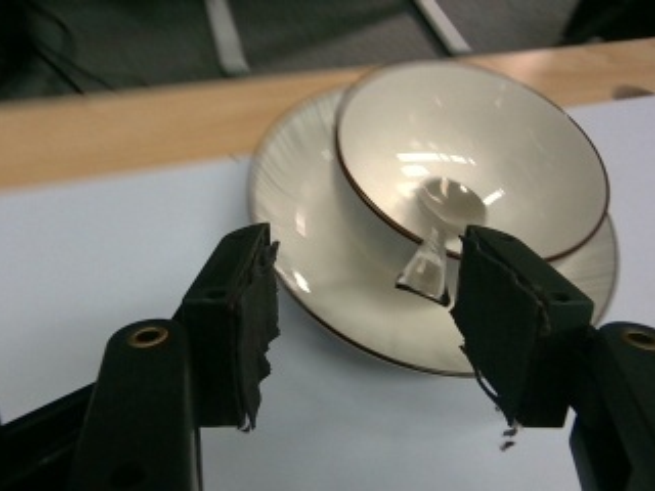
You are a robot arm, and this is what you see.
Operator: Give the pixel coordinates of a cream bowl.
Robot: [508, 134]
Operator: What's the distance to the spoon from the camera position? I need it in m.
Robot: Approximately 0.146m
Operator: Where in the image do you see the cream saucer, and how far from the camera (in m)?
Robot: [322, 205], 0.229m
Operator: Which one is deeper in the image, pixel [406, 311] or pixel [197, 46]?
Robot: Pixel [197, 46]
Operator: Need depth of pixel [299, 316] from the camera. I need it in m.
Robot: Approximately 0.210m
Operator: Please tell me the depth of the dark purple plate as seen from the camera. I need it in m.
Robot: No dark purple plate in view, so I can't say.
